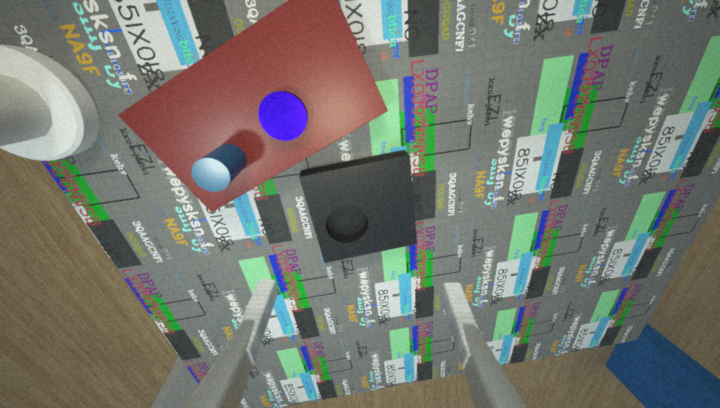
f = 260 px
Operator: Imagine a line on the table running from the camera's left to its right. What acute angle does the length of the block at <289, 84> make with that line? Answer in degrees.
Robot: 28
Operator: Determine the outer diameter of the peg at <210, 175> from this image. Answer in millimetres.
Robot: 28
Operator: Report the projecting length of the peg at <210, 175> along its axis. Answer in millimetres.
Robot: 46
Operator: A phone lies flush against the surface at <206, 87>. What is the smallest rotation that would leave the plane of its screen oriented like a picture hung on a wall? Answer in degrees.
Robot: 90
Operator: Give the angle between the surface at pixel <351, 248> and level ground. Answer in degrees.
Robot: 0
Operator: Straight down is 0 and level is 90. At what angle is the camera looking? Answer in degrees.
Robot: 27
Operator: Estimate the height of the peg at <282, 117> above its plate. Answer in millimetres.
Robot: 11
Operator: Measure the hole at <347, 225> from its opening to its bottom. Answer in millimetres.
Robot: 16
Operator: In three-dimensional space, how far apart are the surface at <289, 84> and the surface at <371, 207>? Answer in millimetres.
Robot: 144
